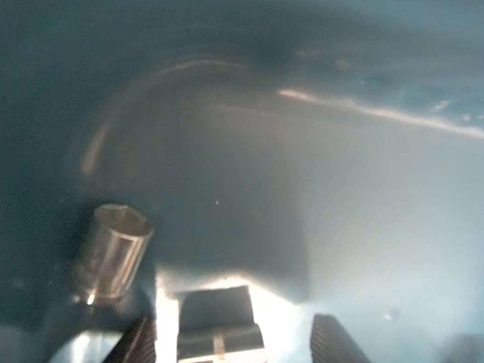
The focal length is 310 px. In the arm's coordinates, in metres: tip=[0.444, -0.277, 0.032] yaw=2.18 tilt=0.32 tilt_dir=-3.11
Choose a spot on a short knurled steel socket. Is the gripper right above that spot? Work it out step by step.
Short knurled steel socket: at (221, 361)
Where the gripper would land: (233, 300)
Error right in the image ≈ -0.006 m
Error up in the image ≈ -0.012 m
Image right, in the arm's axes = (cos(yaw), sin(yaw)) = (cos(2.18), sin(2.18)) = (-0.572, 0.820)
Image up, in the arm's axes = (-sin(yaw), cos(yaw)) = (-0.820, -0.572)
Move = error right * image right + error up * image up = -0.006 * (-0.572, 0.820) + (-0.012) * (-0.820, -0.572) = (0.013, 0.002) m
Target = tip + move = (0.444, -0.277) + (0.013, 0.002) = (0.457, -0.275) m
Distance to move = sqrt(0.013^2 + 0.002^2) = 0.013 m
Lined up (within 0.02 m)? 0.013 < 0.02, so yes
